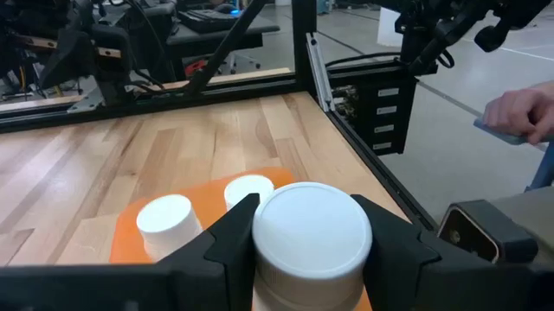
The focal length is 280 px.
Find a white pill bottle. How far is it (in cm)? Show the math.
Location: (310, 244)
Opposite edges: (255, 246), (370, 246)
Size in pixels = 370 - 255 = 115 px
Physical size: about 3.3 cm
Depth = focal length * physical size / size in pixels = 280 * 3.3 / 115 = 8.0 cm
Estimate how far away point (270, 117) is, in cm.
49.3
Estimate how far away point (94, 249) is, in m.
0.267
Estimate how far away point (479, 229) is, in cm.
17.2
